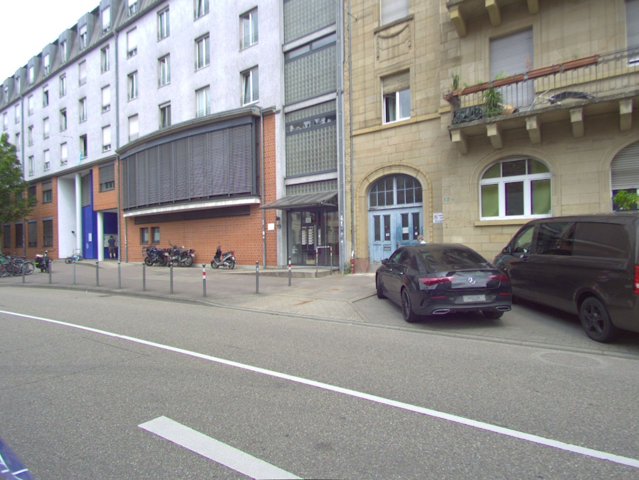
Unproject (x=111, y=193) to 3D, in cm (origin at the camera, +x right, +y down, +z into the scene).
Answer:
(-1456, -319, 2728)

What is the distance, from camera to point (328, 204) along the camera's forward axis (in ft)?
55.5

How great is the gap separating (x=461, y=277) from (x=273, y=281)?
7.78m

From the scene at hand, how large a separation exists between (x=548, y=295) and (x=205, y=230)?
17.3 meters

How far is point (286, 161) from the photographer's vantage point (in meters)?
18.3

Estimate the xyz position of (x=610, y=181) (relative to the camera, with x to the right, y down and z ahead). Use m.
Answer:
(7.65, -1.51, 10.81)

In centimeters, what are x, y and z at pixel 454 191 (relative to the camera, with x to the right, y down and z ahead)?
(439, -153, 1313)

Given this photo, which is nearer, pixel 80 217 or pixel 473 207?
pixel 473 207

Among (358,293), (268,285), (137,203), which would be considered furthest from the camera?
(137,203)

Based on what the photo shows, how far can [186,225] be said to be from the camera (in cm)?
2227

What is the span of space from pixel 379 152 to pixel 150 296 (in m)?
9.42

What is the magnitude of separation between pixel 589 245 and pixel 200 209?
18729mm

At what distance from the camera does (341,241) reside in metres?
18.6

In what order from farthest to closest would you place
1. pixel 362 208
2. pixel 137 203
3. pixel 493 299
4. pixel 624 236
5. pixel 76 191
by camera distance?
pixel 76 191
pixel 137 203
pixel 362 208
pixel 493 299
pixel 624 236

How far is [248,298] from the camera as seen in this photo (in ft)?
34.6

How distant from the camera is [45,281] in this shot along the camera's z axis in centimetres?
1621

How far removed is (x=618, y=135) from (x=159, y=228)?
21890mm

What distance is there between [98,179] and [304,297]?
24.7 meters

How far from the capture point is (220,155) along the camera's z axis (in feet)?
63.1

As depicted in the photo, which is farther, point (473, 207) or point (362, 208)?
point (362, 208)

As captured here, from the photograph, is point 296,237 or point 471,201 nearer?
point 471,201

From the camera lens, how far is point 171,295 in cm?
1140

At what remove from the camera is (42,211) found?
3456 centimetres
